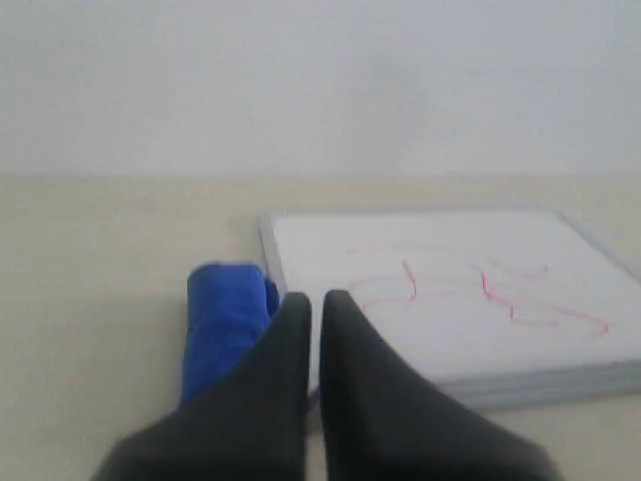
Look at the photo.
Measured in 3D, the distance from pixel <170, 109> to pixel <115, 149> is 9.1 cm.
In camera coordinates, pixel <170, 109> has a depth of 62.8 cm.
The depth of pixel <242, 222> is 59.0 cm.
